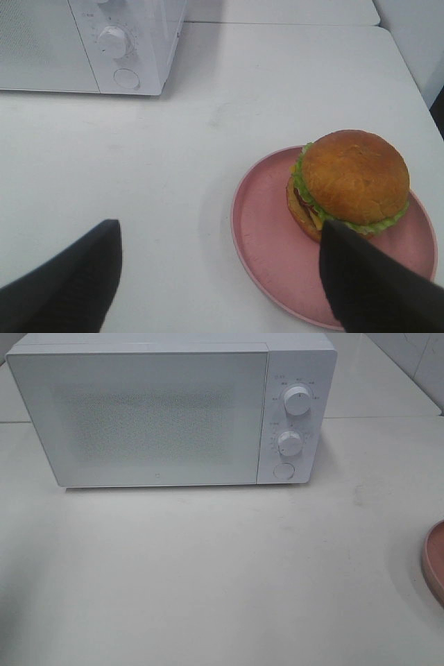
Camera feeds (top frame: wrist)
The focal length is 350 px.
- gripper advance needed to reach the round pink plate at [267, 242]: 20.8 centimeters
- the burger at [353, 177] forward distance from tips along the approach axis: 17.5 centimeters
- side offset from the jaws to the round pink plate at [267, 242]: Right: 5.2 centimeters
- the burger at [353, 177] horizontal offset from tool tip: Right: 12.0 centimeters
